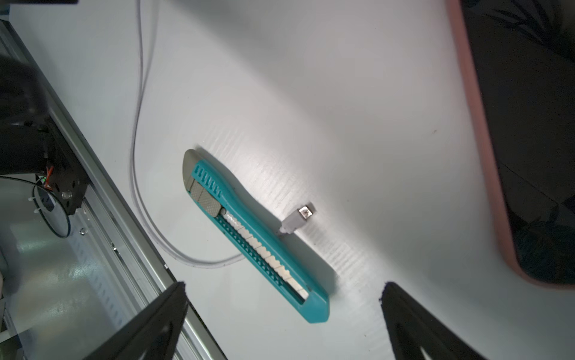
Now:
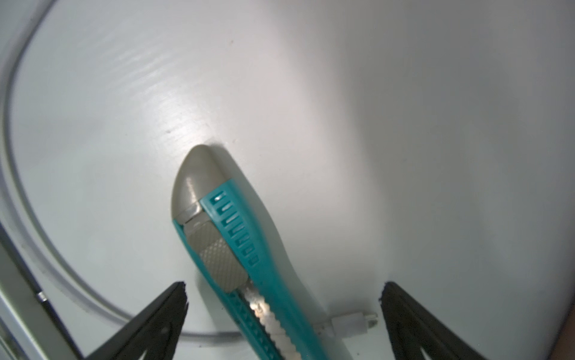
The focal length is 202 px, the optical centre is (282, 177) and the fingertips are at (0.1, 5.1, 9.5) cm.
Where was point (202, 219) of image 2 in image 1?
[195, 183]
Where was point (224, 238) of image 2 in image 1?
[204, 188]
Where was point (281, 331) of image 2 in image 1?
[249, 234]
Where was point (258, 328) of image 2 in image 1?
[236, 235]
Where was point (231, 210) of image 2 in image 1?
[204, 172]
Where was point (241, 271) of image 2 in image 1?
[217, 204]
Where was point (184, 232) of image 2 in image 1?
[191, 193]
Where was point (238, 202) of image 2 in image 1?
[207, 168]
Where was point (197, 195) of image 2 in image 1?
[190, 172]
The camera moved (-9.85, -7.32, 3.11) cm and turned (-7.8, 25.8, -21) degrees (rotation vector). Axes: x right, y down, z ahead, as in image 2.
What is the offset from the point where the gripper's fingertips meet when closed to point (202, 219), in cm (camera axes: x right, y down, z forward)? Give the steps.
In image 1: (195, 183)
Lens distortion: small
Corrected for the turn = (195, 183) rotated by (7.8, -25.8, 21) degrees = (60, 86)
Parallax in x = 60 - 202 = -142 px
Pixels from centre = 60 - 282 = -222 px
Depth = (focal length * move right - pixels from centre * move ahead) / parallax = (202 * (-9.85) - (-222) * 3.11) / (-142) = (-1989.7 - (-690.42)) / (-142) = -1299.28 / (-142) = 9.1 cm
Right of the camera = (x - centre x) * depth / focal length = (202 - 282) * 9.1 / 202 = -3.6 cm
Down from the camera = (y - centre y) * depth / focal length = (219 - 177) * 9.1 / 202 = 1.9 cm
Offset = (right, down, depth) - fingertips = (-3.6, 1.9, 9.1) - (0.1, 5.1, 9.5) = (-3.7, -3.2, -0.4) cm
Would the fingertips close on that exact spot? no
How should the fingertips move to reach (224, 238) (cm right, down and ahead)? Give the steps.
In image 1: (204, 188)
Lens distortion: small
Corrected for the turn = (204, 188) rotated by (7.8, -25.8, 21) degrees = (74, 99)
Parallax in x = 74 - 224 = -150 px
Pixels from centre = 74 - 282 = -208 px
Depth = (focal length * move right - pixels from centre * move ahead) / parallax = (202 * (-9.85) - (-208) * 3.11) / (-150) = (-1989.7 - (-646.88)) / (-150) = -1342.82 / (-150) = 9.0 cm
Right of the camera ~ -2.6 cm
Down from the camera ~ 2.5 cm
Offset = (right, down, depth) - fingertips = (-2.6, 2.5, 9.0) - (0.1, 5.1, 9.5) = (-2.7, -2.6, -0.5) cm
Would the fingertips close on that exact spot? no
